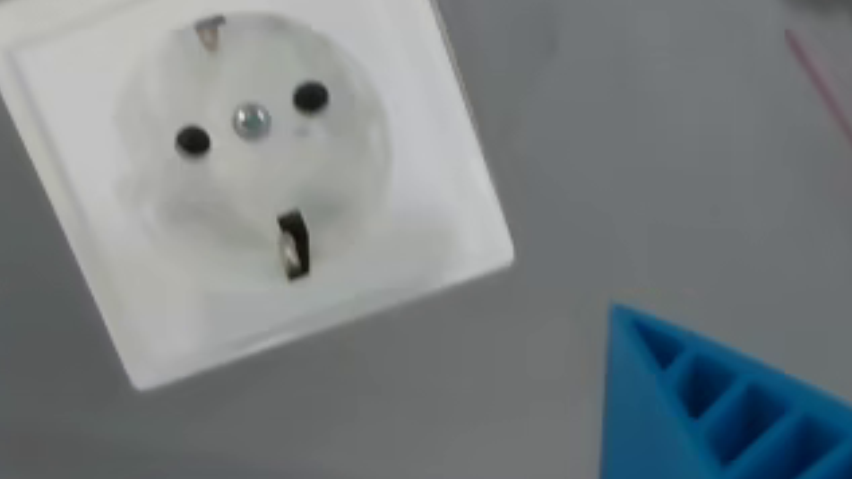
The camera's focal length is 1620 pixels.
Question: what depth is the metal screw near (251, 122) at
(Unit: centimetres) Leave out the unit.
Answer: 24.5

